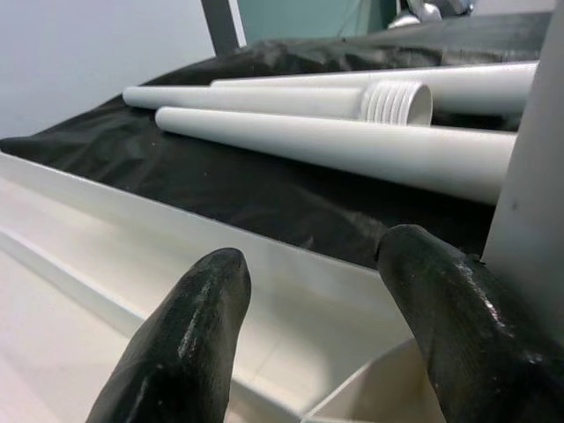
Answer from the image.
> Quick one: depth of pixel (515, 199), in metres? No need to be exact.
0.07
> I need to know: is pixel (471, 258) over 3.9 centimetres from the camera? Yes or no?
Yes
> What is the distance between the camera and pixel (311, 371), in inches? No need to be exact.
5
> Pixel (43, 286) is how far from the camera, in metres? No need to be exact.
0.20
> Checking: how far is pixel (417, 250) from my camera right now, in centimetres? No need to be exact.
8
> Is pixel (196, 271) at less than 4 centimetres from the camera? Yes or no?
No
